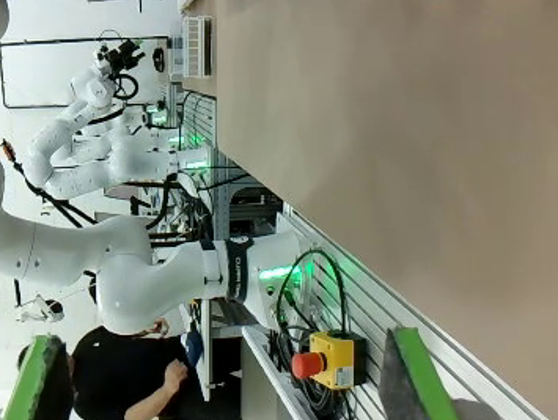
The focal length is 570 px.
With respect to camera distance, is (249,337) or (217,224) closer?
(249,337)

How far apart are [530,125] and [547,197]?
0.041 metres

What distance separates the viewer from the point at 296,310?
1.042 m

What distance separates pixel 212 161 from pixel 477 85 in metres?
1.855

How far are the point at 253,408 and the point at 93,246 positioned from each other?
1.930 feet

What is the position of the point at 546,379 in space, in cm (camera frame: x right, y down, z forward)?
(14.7, 9.2, 27.9)

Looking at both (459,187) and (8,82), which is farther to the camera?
(8,82)

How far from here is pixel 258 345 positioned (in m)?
1.257

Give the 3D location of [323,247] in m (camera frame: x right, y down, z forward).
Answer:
(0.077, 0.065, 0.987)

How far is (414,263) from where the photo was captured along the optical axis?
42.4 cm

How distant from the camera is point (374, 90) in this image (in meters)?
0.476

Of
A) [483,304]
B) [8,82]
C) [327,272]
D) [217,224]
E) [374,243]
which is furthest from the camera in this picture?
[8,82]

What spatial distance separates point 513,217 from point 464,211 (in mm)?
50

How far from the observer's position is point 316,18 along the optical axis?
598 mm

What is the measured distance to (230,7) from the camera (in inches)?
40.35

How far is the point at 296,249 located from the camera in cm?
108.3

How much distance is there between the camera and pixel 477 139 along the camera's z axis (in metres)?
0.341

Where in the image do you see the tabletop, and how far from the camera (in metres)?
(488, 115), 0.328 metres
